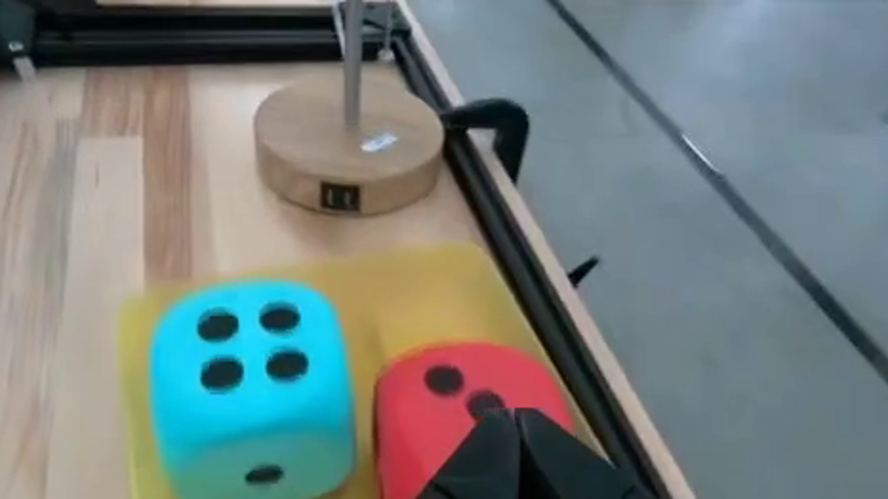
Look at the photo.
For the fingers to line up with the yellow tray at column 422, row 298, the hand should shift 0.034 m left.
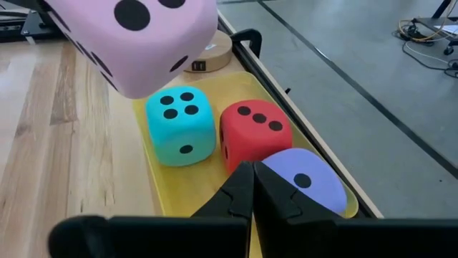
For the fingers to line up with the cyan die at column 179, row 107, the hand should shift 0.074 m left.
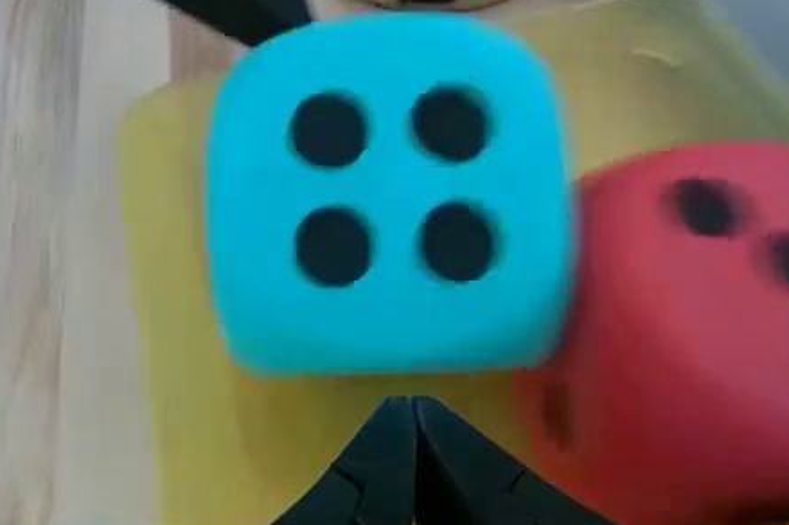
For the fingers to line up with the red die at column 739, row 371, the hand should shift 0.058 m right.
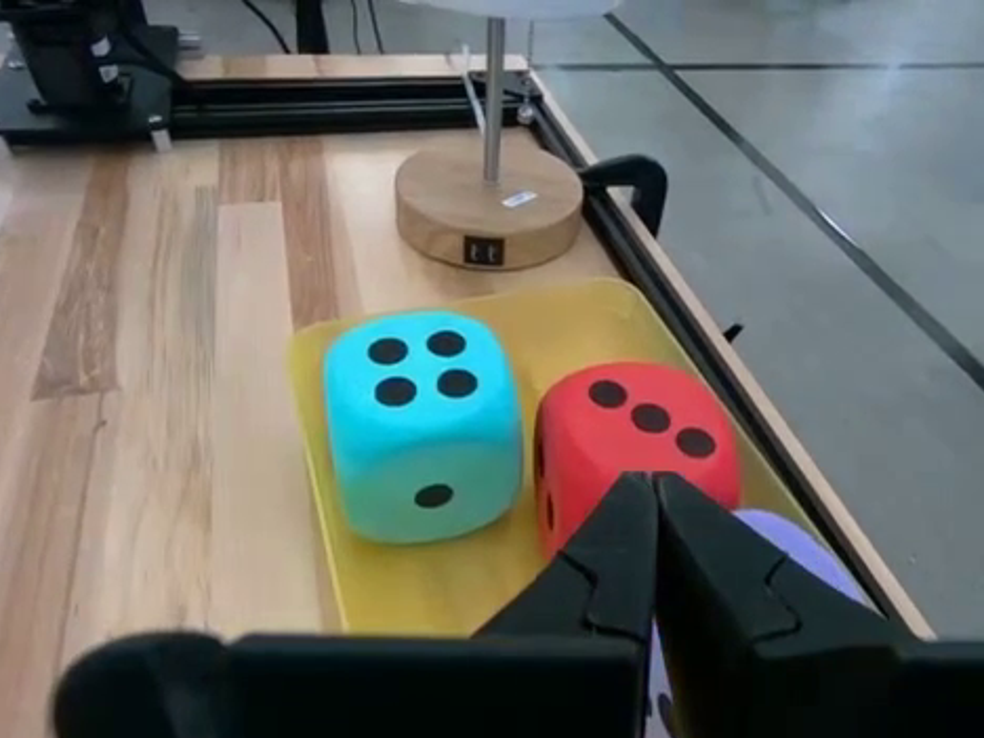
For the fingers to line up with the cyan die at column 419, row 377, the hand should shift 0.083 m left.
